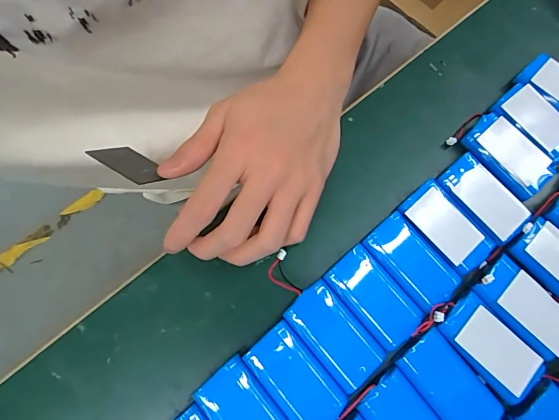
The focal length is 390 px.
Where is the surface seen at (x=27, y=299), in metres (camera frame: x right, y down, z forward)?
(-0.581, 0.205, 0.990)

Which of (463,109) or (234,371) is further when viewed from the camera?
(463,109)

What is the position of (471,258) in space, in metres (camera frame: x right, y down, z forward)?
(0.142, 0.036, 0.277)

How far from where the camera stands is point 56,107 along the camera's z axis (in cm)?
27.7

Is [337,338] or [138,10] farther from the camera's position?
[337,338]

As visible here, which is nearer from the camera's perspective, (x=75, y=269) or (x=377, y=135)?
(x=377, y=135)

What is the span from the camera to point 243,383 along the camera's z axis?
263 mm

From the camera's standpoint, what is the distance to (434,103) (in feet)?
1.03

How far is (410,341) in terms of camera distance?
0.26 meters

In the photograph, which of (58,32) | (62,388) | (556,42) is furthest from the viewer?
(556,42)

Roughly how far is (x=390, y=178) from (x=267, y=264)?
0.12m

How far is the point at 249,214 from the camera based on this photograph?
253 millimetres

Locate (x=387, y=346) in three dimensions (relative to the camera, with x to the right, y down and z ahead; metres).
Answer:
(0.073, 0.090, 0.261)

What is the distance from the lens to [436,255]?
26.9cm

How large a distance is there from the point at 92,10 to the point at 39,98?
0.283ft

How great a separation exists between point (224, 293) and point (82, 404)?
4.45 inches

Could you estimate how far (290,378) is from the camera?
0.855 feet

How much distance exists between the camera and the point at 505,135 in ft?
0.95

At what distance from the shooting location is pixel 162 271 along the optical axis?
29.3 centimetres

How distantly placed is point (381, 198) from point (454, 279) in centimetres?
7.9

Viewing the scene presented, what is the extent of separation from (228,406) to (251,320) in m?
0.05

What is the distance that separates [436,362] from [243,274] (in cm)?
14.4

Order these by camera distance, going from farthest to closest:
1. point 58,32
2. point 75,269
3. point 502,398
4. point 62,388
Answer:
point 75,269
point 62,388
point 502,398
point 58,32
